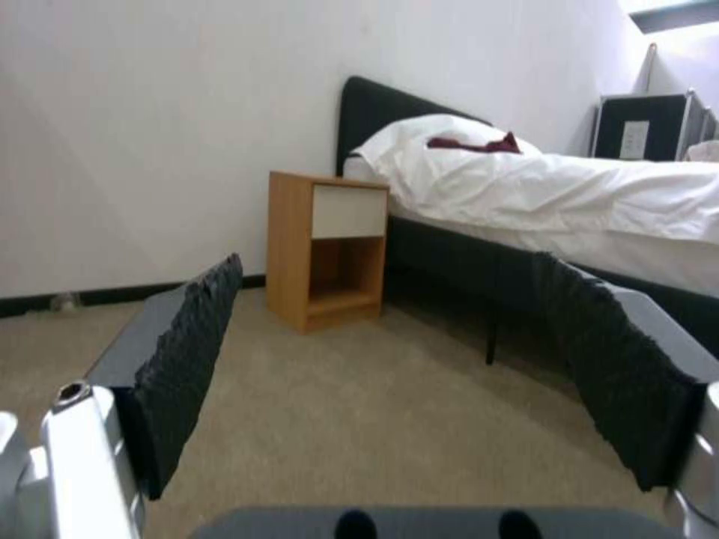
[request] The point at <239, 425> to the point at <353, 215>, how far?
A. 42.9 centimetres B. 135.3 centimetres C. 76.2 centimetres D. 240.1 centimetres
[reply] C.
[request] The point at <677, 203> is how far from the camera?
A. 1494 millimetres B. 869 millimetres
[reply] B.
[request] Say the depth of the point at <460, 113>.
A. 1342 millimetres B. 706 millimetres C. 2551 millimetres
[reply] C.
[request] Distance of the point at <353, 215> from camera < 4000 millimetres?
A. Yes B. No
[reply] A.
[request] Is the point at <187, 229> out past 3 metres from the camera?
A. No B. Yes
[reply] A.
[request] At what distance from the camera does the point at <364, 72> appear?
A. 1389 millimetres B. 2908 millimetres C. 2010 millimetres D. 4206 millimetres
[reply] C.
